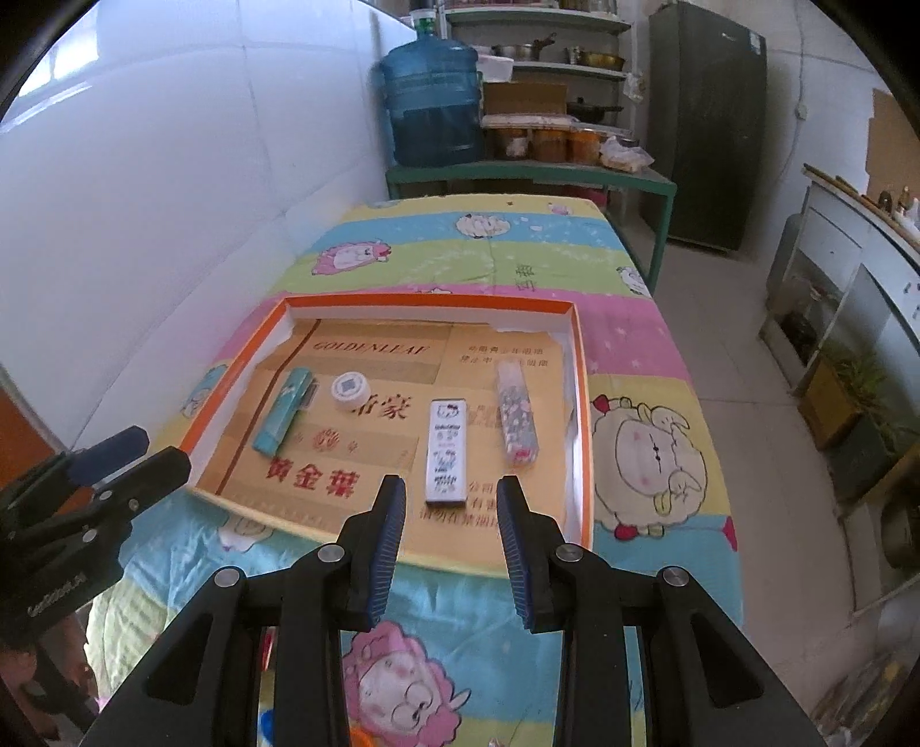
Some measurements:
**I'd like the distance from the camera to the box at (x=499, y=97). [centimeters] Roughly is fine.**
Somewhere near 74 centimeters.

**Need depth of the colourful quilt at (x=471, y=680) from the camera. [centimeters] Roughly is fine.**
It's about 14 centimeters away.

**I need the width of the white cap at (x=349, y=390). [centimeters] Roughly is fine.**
3 centimeters wide.

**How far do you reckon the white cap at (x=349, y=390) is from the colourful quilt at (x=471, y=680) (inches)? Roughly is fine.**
They're about 8 inches apart.

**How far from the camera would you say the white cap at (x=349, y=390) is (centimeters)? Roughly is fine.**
26 centimeters, roughly.

